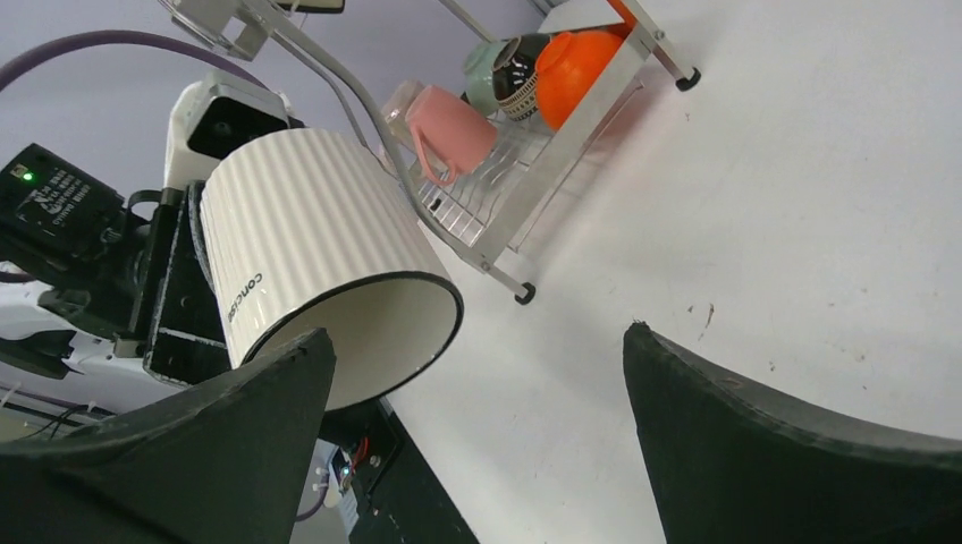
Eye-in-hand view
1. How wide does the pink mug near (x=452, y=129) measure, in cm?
Just about 11.2 centimeters.
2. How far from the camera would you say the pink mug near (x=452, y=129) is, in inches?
Around 24.3 inches.
